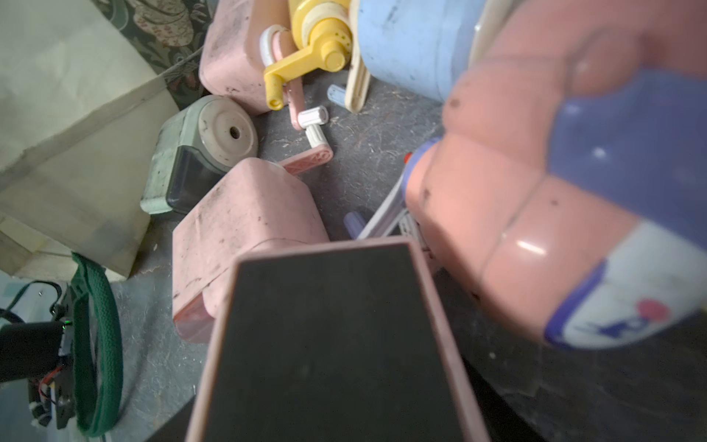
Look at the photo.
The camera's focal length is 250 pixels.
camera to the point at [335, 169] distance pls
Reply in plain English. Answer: Close to 17.7 cm.
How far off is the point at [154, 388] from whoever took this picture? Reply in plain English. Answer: Roughly 22.8 cm.
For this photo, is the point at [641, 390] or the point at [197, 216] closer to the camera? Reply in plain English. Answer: The point at [641, 390] is closest.
